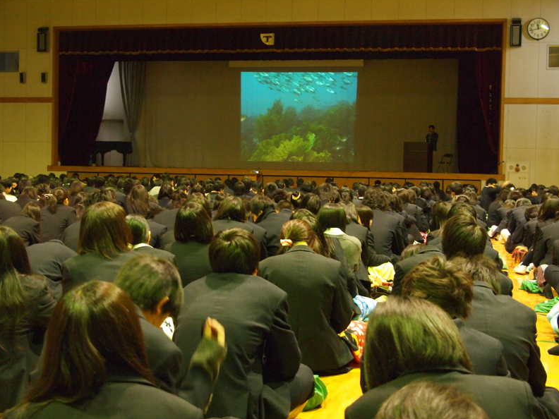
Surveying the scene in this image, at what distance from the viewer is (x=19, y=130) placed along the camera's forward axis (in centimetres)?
1630

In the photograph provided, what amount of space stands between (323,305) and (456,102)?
15392 mm

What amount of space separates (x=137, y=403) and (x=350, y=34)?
45.6 ft

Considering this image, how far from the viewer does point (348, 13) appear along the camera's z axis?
1433 centimetres

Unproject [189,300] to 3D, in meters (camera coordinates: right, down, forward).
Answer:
(-0.39, 0.40, 2.66)

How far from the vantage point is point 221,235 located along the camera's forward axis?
109 inches

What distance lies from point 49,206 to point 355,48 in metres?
9.90

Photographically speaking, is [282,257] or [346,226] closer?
[282,257]

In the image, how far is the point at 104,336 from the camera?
59.0 inches

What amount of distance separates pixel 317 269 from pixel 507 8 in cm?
1248

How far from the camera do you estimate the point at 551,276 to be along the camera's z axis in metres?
5.51

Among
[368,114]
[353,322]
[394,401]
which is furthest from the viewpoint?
[368,114]

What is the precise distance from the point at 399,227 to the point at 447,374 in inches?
193

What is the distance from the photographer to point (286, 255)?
3.64 metres

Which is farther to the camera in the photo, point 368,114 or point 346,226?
point 368,114

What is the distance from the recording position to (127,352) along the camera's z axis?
5.00ft

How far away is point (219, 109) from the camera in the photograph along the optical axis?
19155mm

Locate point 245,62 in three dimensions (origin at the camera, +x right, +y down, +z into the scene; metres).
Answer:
(-1.03, -4.42, 18.37)

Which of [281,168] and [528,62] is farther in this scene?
[281,168]

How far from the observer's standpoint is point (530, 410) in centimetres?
163

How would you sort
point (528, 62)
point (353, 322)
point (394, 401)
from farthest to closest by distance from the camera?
1. point (528, 62)
2. point (353, 322)
3. point (394, 401)

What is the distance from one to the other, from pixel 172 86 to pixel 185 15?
4758 millimetres

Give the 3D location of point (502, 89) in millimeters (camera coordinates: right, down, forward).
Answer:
(5172, -2786, 14155)
